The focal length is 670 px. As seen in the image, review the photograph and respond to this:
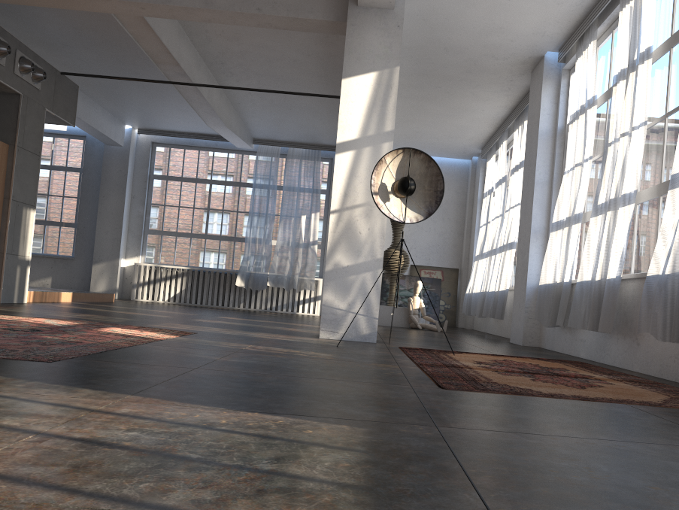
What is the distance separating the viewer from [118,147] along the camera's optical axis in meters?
15.8

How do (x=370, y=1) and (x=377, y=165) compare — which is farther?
(x=370, y=1)

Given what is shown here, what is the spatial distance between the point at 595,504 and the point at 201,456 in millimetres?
932

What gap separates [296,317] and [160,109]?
17.0 ft

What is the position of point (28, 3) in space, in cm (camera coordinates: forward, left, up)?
(762, 340, 275)

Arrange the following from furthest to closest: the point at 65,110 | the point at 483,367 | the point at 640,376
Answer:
the point at 65,110
the point at 640,376
the point at 483,367

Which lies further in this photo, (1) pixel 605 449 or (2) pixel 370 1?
(2) pixel 370 1

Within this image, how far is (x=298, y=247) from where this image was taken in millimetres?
15330

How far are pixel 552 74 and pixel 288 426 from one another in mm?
8180

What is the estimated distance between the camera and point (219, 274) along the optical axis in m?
15.5

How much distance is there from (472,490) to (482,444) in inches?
21.9

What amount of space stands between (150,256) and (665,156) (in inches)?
492

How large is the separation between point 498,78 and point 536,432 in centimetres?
869

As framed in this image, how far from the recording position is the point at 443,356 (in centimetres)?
556

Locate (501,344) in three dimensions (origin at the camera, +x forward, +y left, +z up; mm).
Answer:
(8549, -2110, -1172)

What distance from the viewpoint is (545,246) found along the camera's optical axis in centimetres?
888

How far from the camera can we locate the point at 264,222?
15.7 metres

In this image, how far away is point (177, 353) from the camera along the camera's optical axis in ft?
13.5

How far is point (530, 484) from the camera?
62.1 inches

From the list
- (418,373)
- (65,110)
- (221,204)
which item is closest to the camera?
(418,373)

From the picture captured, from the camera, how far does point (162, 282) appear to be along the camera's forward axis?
1553cm

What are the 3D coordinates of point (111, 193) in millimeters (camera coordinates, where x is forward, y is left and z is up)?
(15690, 5218, 1396)

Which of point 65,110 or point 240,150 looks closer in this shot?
point 65,110
